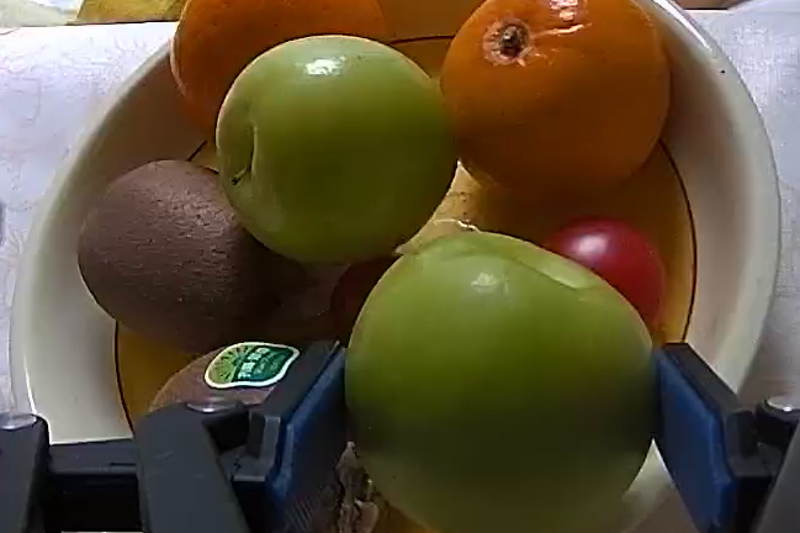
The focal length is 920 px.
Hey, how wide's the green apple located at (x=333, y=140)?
2.1 inches

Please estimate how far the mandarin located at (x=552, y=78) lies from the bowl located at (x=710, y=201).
1.9 inches

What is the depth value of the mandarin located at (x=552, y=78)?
8.4 inches

